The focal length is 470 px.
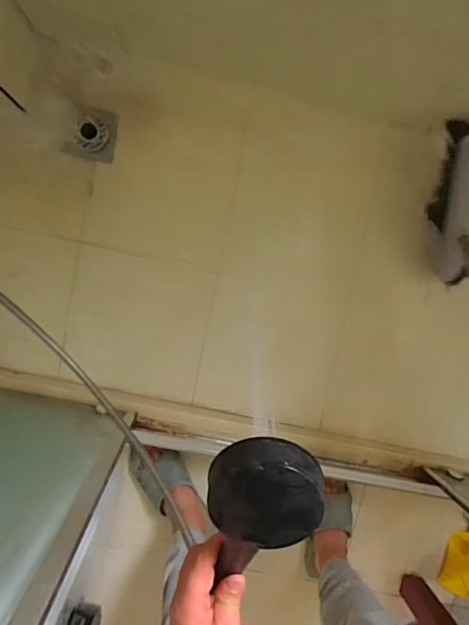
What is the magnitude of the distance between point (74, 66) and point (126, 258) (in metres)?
0.386

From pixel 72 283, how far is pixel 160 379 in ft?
0.938

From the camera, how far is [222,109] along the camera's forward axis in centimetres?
99.8

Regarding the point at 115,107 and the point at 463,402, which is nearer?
the point at 115,107

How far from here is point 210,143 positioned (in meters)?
1.021

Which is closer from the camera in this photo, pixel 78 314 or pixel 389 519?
pixel 78 314

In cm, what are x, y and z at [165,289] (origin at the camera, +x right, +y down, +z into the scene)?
(-15.8, -5.0, 107.7)

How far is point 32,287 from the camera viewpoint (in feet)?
3.285

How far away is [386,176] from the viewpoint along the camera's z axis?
1.053 meters

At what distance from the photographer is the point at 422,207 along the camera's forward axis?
106.4 cm

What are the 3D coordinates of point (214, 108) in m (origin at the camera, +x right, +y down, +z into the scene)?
(-0.042, -0.414, 0.997)

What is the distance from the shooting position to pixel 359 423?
110.6 cm

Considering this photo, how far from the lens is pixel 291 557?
1.158m

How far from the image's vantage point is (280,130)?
1021 millimetres

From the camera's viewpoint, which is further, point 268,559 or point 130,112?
point 268,559

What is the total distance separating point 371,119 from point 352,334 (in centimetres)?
46.0

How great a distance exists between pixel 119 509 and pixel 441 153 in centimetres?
107.5

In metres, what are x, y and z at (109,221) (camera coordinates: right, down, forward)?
(-0.276, -0.197, 1.047)

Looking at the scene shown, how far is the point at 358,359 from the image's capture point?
1.112 metres

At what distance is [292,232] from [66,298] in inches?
20.62

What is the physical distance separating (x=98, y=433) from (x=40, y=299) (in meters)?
0.365
